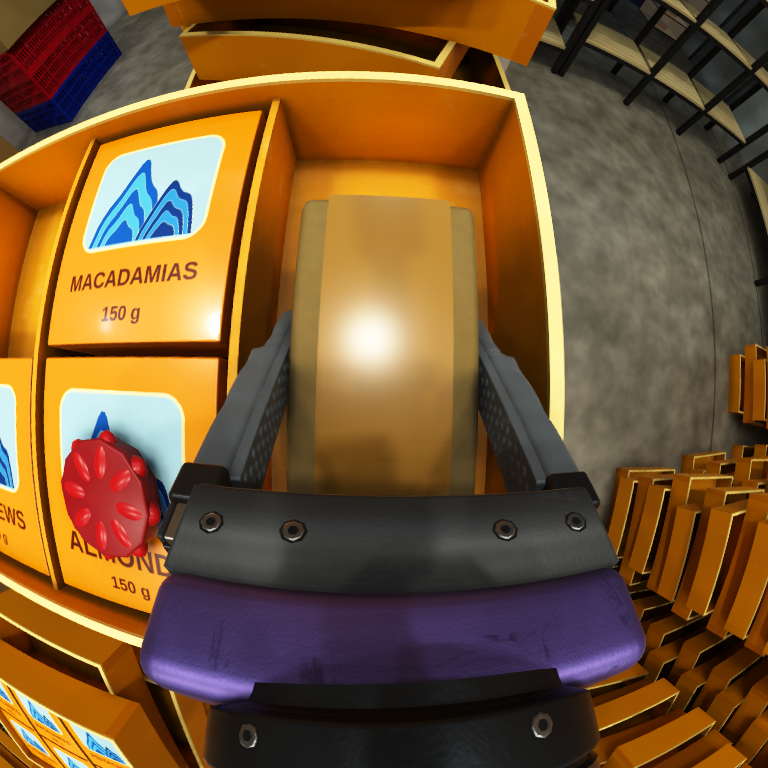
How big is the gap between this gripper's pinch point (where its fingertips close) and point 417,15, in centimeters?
30.3

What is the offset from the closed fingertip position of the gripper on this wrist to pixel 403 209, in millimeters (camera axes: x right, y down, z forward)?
(8, -42, -38)

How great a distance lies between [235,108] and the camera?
144 millimetres

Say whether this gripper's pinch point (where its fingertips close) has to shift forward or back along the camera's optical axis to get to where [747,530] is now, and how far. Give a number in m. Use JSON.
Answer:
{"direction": "forward", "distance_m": 0.347}

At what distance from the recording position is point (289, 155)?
0.181 m

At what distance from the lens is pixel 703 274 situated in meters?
1.221

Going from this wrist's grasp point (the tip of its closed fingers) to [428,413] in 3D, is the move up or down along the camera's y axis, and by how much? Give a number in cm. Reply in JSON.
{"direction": "down", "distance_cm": 3.6}

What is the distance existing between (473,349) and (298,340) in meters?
0.063

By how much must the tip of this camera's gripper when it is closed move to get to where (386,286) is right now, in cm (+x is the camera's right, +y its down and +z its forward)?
(0.2, -0.9, -4.0)

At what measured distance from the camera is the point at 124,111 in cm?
12.3

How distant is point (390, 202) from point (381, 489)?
4.26 inches

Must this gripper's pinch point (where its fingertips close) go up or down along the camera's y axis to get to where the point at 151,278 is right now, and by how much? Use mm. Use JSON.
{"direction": "up", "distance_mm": 22}

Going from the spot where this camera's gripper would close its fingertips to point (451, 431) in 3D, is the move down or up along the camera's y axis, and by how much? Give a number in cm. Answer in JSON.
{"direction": "down", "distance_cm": 4.3}

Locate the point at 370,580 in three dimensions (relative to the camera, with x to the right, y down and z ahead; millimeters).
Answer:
(-2, 30, 49)

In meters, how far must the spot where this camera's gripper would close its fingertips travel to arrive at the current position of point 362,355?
0.045

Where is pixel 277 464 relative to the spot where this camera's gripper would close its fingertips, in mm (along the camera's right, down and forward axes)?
(-58, 71, 24)

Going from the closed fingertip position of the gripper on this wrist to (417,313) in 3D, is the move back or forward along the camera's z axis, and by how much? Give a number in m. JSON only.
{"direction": "back", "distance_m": 0.040}

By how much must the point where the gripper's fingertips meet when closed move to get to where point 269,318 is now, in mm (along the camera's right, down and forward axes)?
(-59, -8, 12)

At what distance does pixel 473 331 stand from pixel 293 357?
66 millimetres

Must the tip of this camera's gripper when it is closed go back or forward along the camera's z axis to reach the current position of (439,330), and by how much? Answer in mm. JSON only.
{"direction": "back", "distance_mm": 40}
